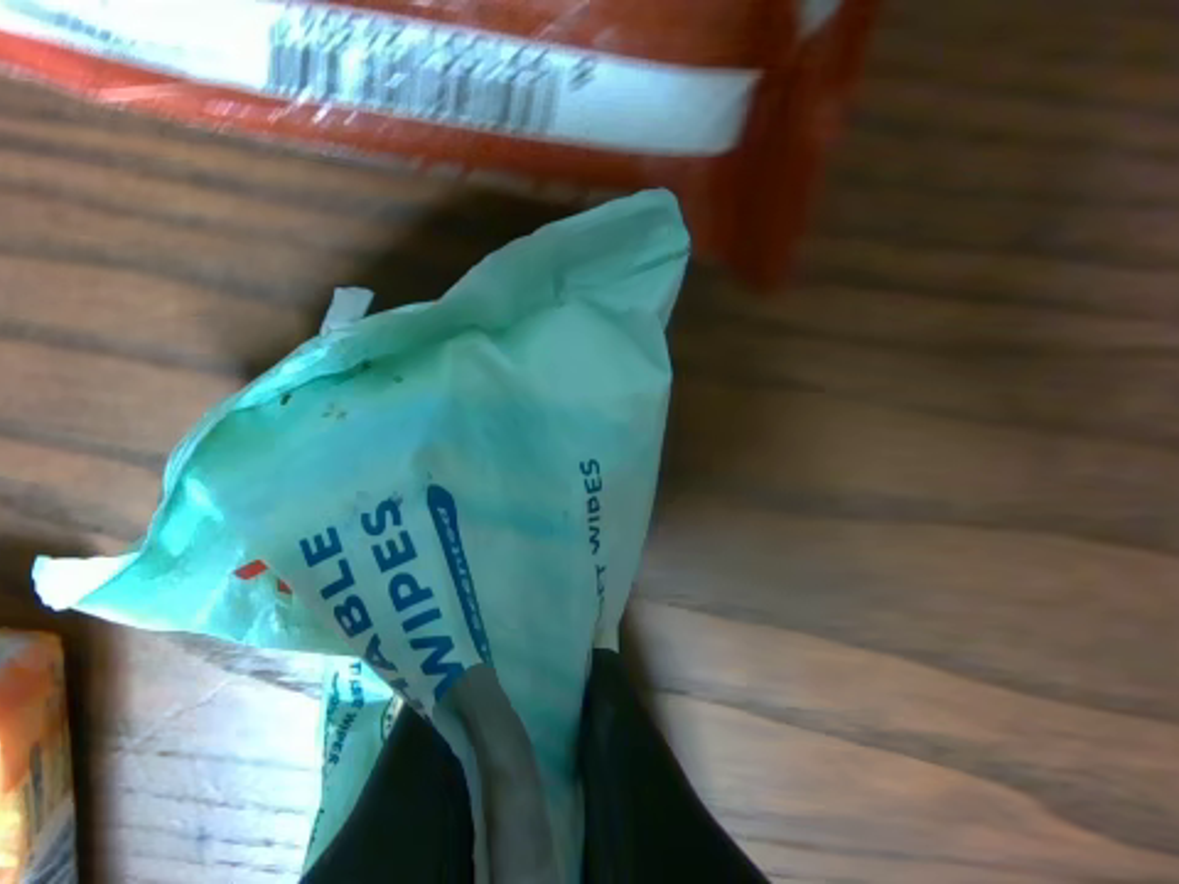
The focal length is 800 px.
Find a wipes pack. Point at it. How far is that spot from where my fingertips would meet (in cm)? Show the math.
Where the fingertips would meet: at (501, 731), depth ≈ 9.5 cm
Wipes pack: at (399, 526), depth ≈ 7.8 cm
Ahead = object depth − fingertip depth = 7.8 − 9.5 = -1.7 cm
Right of the fingertips ≈ -1.0 cm
Down from the fingertips ≈ -2.6 cm
Distance = √(ahead² + right² + down²) = √((-1.7)² + (-1.0)² + (-2.6)²) = 3.3 cm
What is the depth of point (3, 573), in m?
0.121
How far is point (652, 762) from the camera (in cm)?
6.5
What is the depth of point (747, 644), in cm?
11.6
